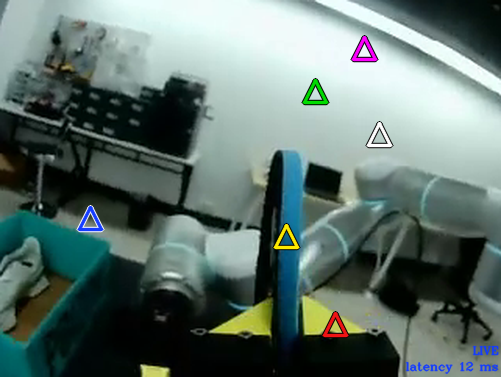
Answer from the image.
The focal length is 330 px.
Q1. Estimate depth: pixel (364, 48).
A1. approximately 2.98 m

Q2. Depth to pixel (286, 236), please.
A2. approximately 0.10 m

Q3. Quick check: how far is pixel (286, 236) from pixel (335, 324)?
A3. approximately 0.03 m

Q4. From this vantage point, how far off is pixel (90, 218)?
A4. approximately 2.79 m

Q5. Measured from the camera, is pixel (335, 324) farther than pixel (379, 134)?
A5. no

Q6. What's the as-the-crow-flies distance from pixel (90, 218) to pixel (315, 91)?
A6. approximately 2.44 m

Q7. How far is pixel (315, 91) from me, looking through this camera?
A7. approximately 3.05 m

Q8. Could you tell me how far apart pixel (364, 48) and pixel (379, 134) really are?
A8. approximately 0.91 m

